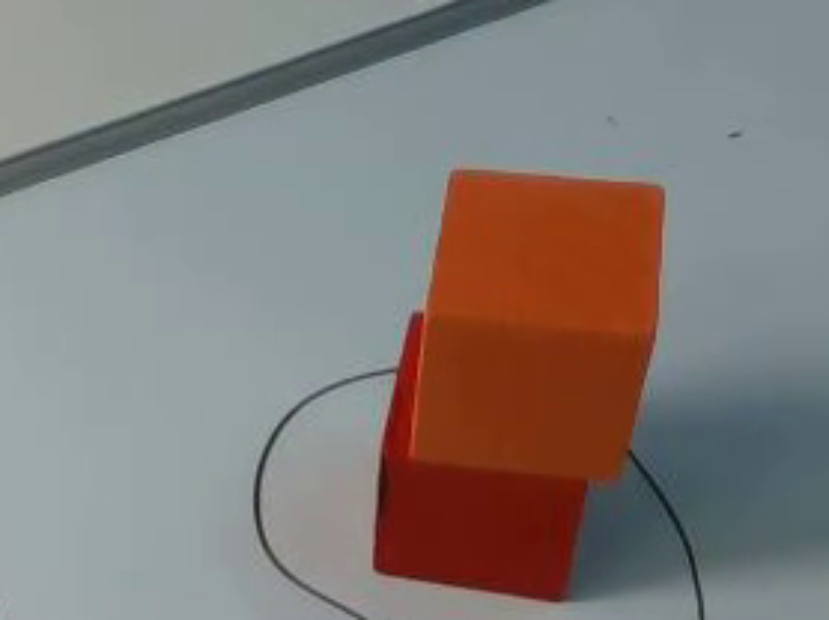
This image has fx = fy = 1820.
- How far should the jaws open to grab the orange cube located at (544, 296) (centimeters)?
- 4.9 centimeters
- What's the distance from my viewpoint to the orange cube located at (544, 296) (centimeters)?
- 39.9 centimeters
